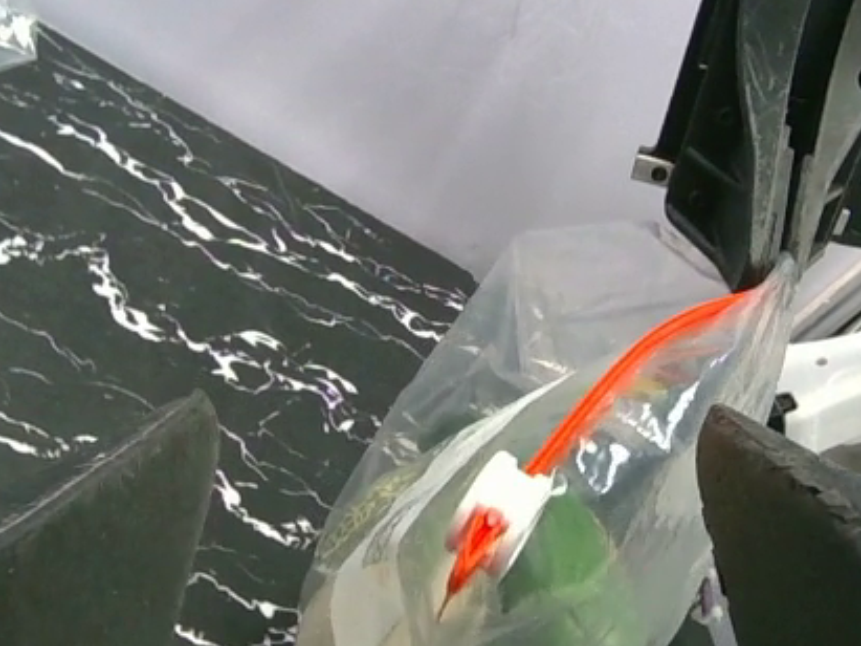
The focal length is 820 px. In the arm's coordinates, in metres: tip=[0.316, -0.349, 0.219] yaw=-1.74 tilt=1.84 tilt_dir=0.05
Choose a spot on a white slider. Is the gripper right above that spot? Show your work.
White slider: pixel (497, 514)
Spot straight below the gripper: below the picture
Offset right in the picture ≈ 0.017 m
Offset up in the picture ≈ -0.005 m, ignoring height (the point only appears above the landing spot because of the viewpoint)
Picture right, in the arm's axes = (cos(yaw), sin(yaw)) = (cos(-1.74), sin(-1.74)) = (-0.168, -0.986)
Picture up, in the arm's axes = (-sin(yaw), cos(yaw)) = (0.986, -0.168)
Move = offset right × picture right + offset up × picture up = 0.017 × (-0.168, -0.986) + (-0.005) × (0.986, -0.168) = (-0.008, -0.016) m
Target = tip + move = (0.316, -0.349) + (-0.008, -0.016) = (0.308, -0.365) m
Length of the move = √((-0.008)² + (-0.016)²) = 0.018 m
Lined up (within 0.02 m)? 0.018 < 0.02, so yes
